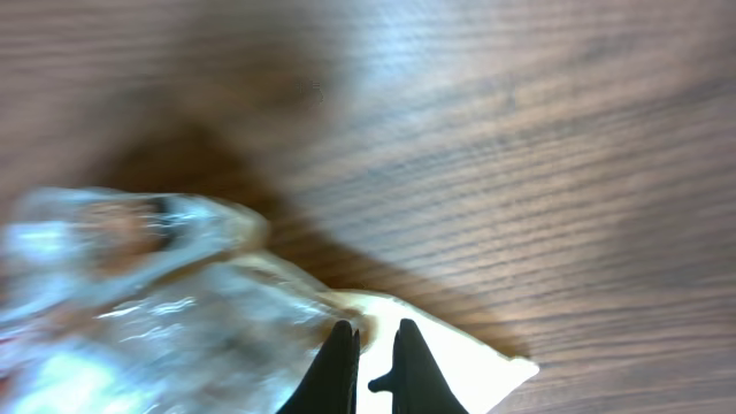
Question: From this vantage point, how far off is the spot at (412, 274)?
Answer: 168 mm

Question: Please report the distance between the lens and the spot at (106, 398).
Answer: 144 mm

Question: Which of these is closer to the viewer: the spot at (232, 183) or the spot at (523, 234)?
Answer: The spot at (232, 183)

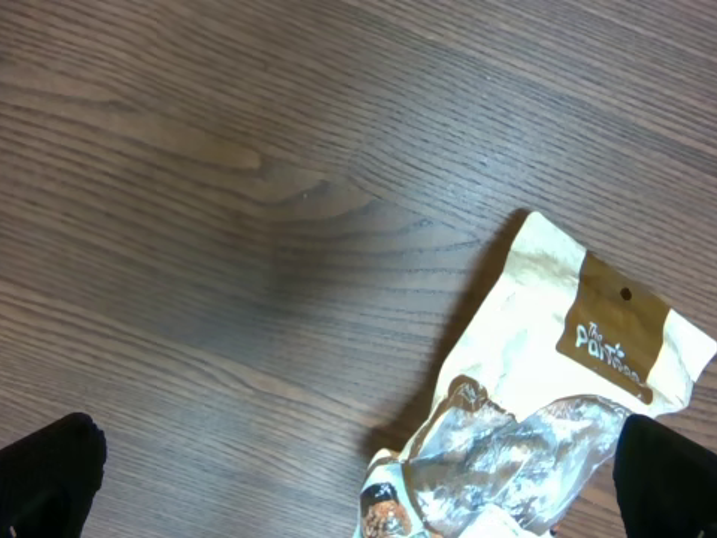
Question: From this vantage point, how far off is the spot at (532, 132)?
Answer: 273 mm

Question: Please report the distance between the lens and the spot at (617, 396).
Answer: 273 mm

